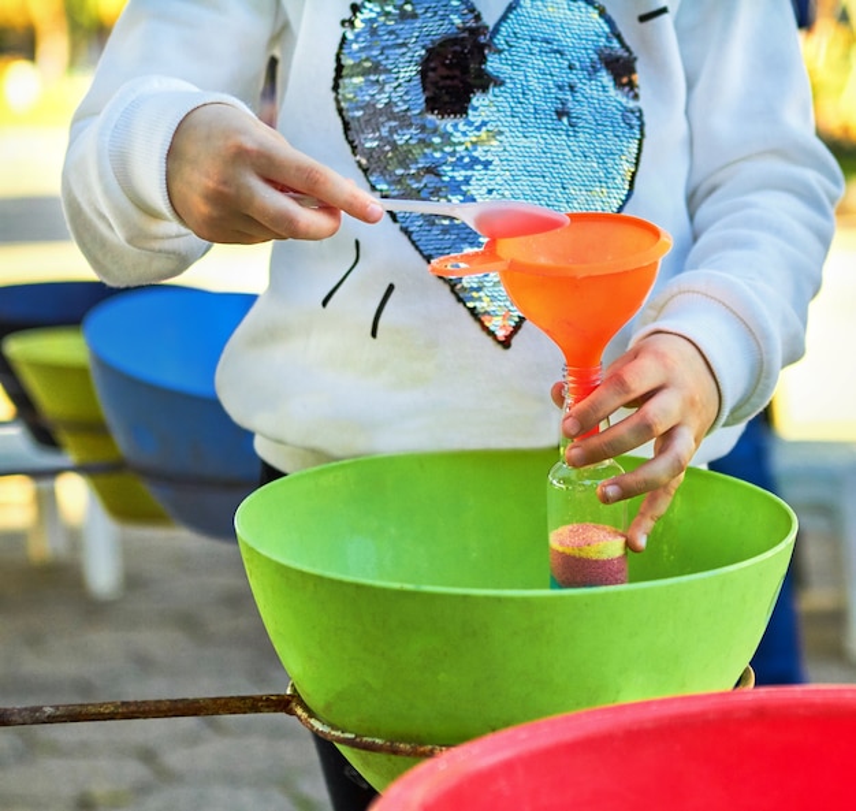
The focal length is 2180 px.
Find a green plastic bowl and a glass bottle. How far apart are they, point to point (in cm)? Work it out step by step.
Green plastic bowl: pixel (482, 602), depth ≈ 94.2 cm
Glass bottle: pixel (583, 510), depth ≈ 111.4 cm
Offset across the image ≈ 6.4 cm
Depth offset = 111.4 − 94.2 = 17.2 cm
Distance = √(offset across the image² + depth offset²) = √(6.4² + 17.2²) = 18.4 cm
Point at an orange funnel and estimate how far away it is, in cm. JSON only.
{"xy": [573, 278], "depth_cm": 103.5}
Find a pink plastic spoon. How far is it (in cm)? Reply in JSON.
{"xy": [475, 214], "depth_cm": 108.3}
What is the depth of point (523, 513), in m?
1.216
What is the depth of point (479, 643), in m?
0.949
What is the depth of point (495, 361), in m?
1.225
